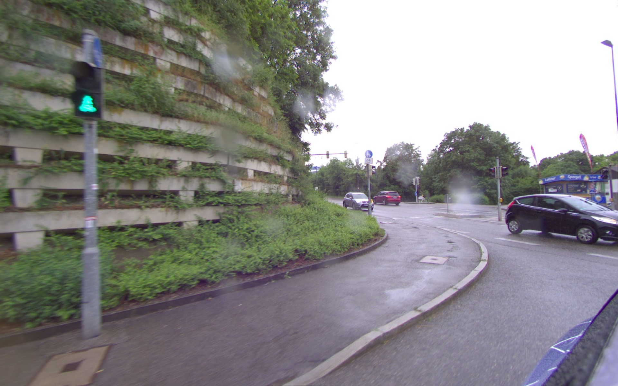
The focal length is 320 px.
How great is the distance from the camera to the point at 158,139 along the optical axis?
6138 mm

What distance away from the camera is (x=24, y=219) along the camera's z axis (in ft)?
14.4

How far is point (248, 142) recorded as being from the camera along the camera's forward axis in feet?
27.2

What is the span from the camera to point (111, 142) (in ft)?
18.0

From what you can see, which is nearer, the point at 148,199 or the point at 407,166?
the point at 148,199

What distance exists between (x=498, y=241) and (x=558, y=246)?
1.44 m

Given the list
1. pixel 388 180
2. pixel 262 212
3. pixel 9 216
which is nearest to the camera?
pixel 9 216

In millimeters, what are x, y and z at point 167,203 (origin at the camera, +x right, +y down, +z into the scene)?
(-2545, 257, 5929)

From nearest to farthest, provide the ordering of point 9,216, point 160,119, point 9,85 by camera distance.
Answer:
point 9,216 → point 9,85 → point 160,119

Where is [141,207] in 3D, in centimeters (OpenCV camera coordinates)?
(-282, 31, 552)

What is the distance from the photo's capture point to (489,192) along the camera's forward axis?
1930 inches

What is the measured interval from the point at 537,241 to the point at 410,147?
65050mm

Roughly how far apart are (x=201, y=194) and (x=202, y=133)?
4.12 feet

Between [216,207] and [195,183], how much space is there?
2.09 feet

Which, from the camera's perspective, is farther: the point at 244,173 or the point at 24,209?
the point at 244,173

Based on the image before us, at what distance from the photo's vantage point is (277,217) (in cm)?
773

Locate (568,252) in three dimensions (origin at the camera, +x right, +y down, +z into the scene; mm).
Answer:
(6576, 1520, 7954)

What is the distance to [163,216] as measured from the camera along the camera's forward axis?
583 centimetres

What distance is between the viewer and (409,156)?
60.9 meters

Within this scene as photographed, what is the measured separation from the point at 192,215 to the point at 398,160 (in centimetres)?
6354

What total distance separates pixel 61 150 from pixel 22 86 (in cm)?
99

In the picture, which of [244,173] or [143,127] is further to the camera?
[244,173]

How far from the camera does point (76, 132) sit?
5.08 metres
